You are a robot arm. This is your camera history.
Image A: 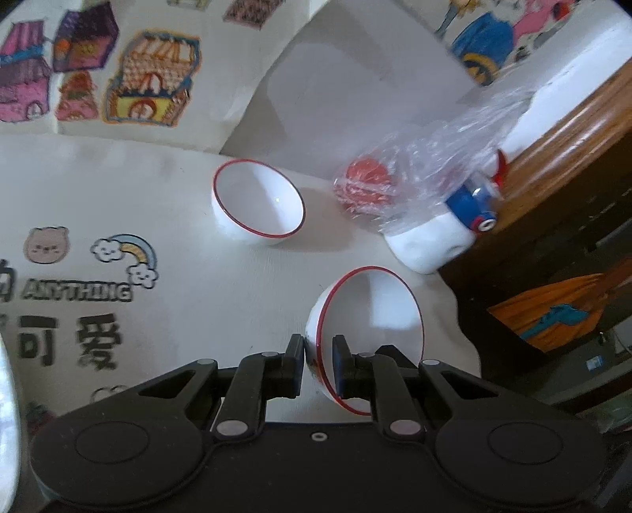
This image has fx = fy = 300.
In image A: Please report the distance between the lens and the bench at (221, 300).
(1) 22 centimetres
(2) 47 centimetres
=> (1) 22 centimetres
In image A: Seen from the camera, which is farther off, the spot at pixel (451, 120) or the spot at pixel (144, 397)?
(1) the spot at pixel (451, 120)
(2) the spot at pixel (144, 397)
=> (1) the spot at pixel (451, 120)
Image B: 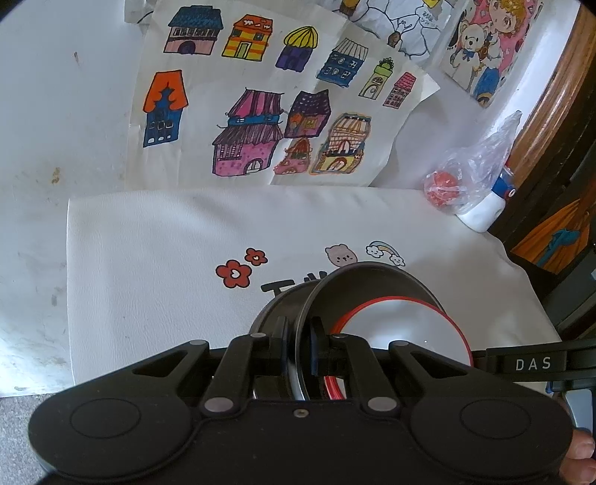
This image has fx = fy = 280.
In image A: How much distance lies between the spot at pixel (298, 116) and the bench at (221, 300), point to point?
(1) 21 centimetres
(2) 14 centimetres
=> (1) 21 centimetres
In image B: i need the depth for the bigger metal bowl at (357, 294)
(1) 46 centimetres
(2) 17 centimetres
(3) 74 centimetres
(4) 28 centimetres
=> (2) 17 centimetres
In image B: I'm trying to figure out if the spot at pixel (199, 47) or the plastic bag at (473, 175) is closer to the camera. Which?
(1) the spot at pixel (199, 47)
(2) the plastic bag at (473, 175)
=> (1) the spot at pixel (199, 47)
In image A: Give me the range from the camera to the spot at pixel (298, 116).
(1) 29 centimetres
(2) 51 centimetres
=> (1) 29 centimetres
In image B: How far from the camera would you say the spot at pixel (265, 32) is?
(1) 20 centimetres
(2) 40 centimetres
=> (1) 20 centimetres
